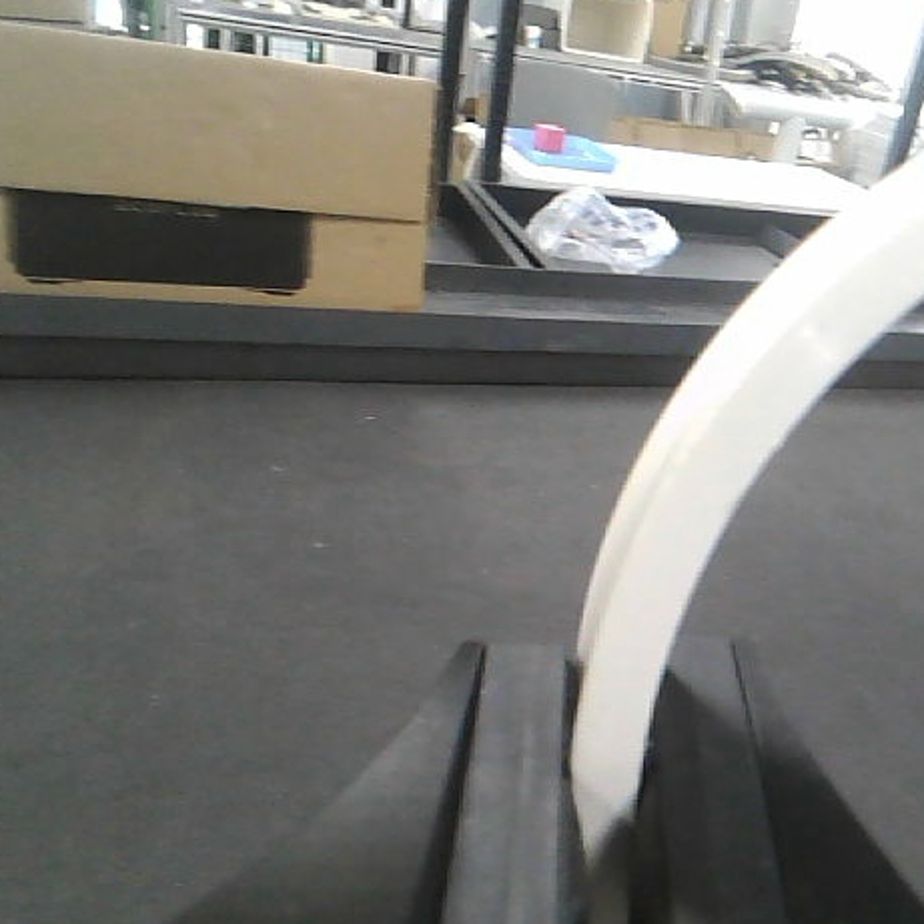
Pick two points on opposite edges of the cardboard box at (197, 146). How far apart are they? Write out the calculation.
True span: about 21.3 cm
Endpoints: (189, 299), (202, 51)
Span in pixels = sqrt((202 - 189)^2 + (299 - 51)^2) = 248 px
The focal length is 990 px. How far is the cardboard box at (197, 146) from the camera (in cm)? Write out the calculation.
Depth = focal length * true span / span in pixels = 990 * 21.3 / 248 = 85.0 cm
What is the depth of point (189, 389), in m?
0.901
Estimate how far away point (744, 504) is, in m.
0.881
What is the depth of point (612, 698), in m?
0.097
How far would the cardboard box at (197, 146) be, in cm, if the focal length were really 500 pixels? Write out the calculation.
Depth = focal length * true span / span in pixels = 500 * 21.3 / 248 = 42.9 cm
